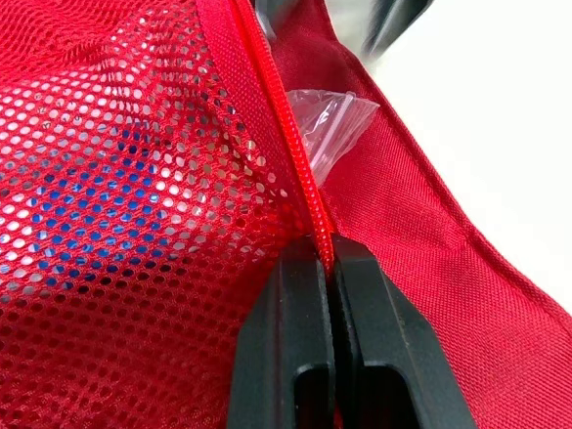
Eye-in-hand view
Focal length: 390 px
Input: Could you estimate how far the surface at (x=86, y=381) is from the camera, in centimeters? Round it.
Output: Roughly 9 cm
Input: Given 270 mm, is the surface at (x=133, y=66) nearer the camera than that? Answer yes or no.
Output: Yes
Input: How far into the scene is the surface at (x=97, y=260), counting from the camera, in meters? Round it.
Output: Roughly 0.10 m
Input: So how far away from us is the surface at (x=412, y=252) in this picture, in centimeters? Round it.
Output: Roughly 11 cm
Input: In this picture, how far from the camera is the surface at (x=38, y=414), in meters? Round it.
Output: Roughly 0.09 m
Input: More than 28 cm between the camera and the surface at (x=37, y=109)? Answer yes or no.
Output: No
